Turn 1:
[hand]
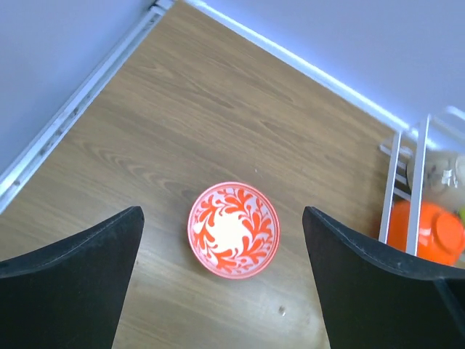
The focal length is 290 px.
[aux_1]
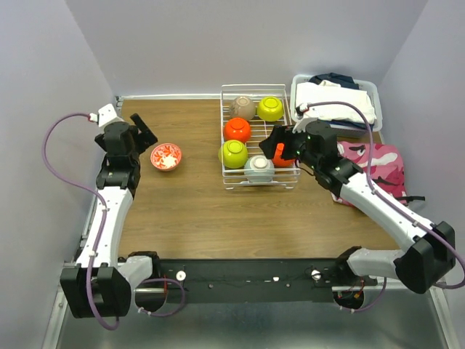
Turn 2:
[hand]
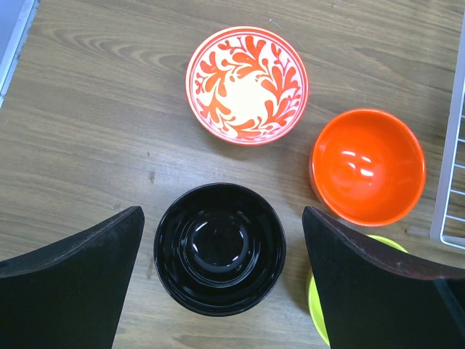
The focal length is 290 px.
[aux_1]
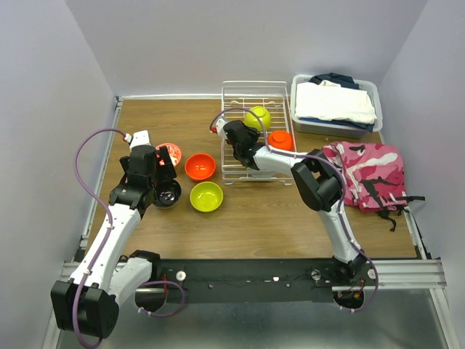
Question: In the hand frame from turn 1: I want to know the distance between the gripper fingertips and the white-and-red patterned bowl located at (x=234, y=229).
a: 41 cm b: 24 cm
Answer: b

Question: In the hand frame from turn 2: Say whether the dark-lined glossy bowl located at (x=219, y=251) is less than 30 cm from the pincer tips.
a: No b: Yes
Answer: b

